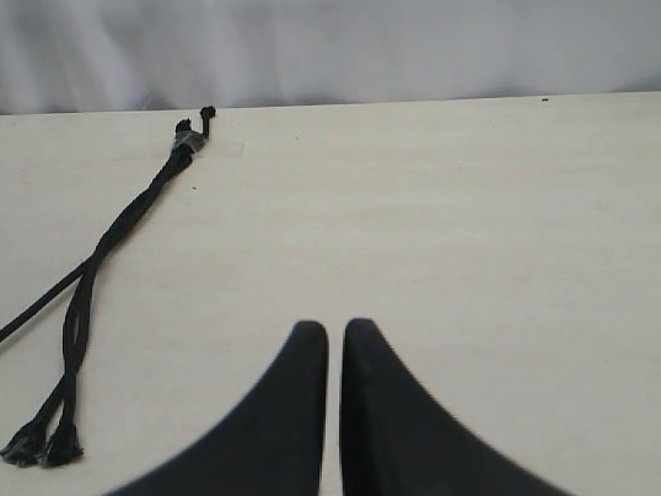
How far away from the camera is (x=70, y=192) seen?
57.3 centimetres

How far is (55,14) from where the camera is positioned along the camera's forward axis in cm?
67.4

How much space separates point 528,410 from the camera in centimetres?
33.8

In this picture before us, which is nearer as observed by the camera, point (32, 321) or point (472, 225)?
point (32, 321)

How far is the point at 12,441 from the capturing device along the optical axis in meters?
0.343

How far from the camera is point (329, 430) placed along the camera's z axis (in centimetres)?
33.5

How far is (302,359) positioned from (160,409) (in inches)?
11.25

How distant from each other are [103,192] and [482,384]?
392mm

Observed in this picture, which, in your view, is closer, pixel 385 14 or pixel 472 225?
pixel 472 225

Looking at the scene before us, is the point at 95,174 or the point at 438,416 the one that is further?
the point at 95,174

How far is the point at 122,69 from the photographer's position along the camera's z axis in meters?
0.707

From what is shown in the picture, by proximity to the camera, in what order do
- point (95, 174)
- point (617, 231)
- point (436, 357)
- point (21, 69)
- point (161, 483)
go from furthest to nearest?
point (21, 69) → point (95, 174) → point (617, 231) → point (436, 357) → point (161, 483)

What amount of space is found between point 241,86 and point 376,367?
2.152ft

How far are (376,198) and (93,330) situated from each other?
0.251m

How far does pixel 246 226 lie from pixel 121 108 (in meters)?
0.337

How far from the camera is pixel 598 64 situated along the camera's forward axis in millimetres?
657

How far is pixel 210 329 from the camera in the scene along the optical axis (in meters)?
0.407

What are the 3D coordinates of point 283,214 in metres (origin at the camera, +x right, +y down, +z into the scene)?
(-0.040, -0.029, 0.515)

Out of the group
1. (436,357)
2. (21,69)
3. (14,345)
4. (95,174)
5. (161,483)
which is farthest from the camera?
(21,69)

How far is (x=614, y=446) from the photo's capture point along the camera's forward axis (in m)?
0.317

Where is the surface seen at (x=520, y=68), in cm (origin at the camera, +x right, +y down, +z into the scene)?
(20.8, -19.8, 66.5)

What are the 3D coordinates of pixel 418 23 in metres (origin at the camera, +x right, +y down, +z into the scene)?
(0.094, -0.241, 0.647)

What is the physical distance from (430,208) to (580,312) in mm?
154
